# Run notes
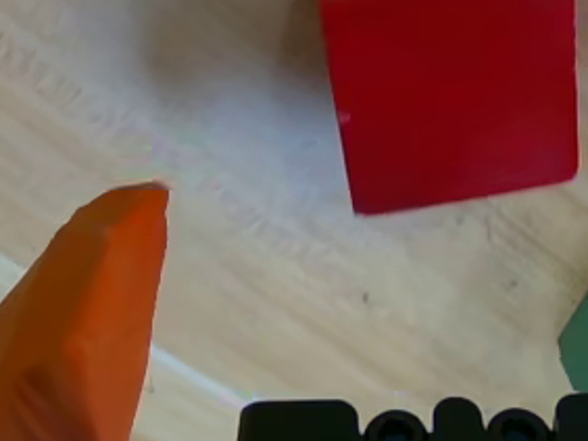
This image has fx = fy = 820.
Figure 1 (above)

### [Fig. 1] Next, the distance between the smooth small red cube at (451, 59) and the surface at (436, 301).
90 millimetres

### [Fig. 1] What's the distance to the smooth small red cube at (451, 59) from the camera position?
126 millimetres

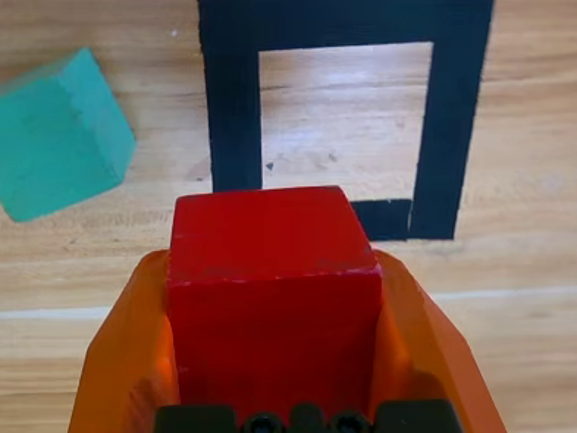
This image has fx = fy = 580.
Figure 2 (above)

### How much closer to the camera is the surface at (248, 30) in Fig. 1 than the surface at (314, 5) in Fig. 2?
36 millimetres

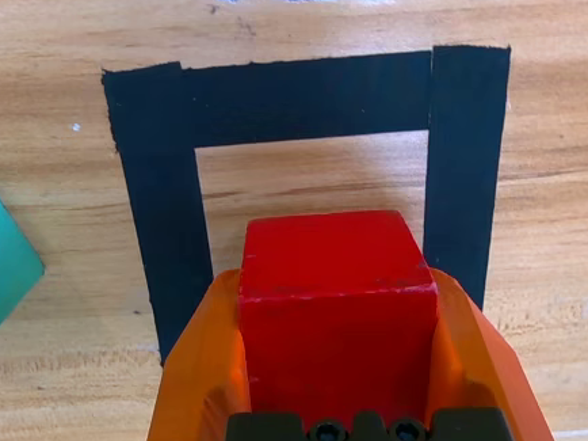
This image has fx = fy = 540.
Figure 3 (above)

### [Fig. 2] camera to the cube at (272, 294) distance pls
106 millimetres

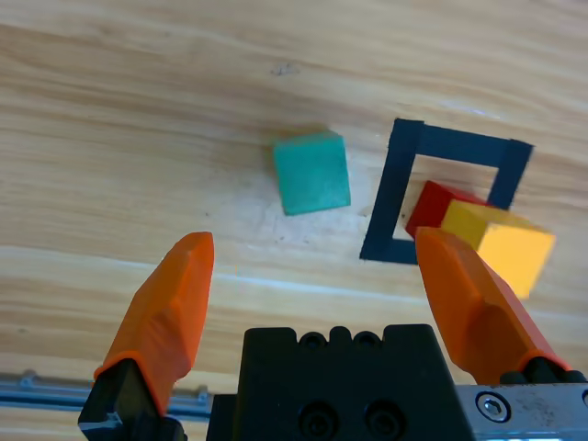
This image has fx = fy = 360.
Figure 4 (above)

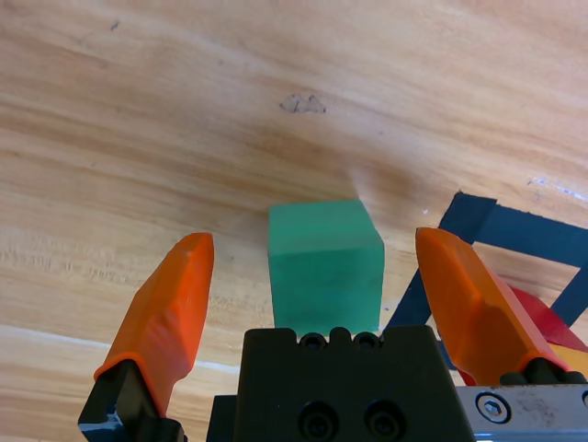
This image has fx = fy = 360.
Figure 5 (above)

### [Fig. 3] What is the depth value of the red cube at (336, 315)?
106 millimetres

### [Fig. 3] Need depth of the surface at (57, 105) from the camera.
138 millimetres

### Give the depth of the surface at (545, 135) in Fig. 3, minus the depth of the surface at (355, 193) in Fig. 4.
-108 millimetres

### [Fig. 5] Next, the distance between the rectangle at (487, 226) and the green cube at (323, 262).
92 millimetres

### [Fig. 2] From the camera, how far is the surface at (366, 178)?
235 millimetres

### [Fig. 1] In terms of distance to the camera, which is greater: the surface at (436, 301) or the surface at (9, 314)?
The surface at (436, 301)

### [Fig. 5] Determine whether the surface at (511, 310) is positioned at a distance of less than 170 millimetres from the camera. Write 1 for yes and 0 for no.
1

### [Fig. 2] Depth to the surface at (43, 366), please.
263 millimetres

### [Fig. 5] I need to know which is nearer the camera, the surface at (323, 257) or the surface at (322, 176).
The surface at (323, 257)

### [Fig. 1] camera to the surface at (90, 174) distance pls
184 millimetres

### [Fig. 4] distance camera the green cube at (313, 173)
203 millimetres

